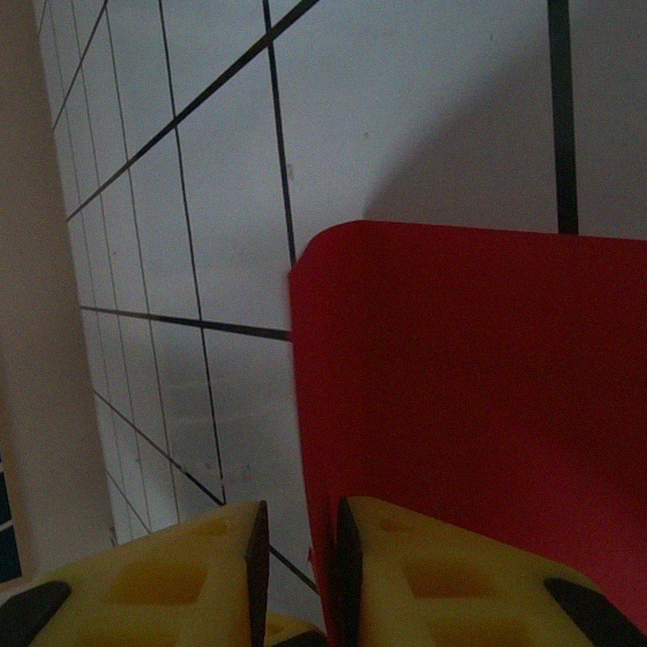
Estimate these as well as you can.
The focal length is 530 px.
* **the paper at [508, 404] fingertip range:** 5.0 cm
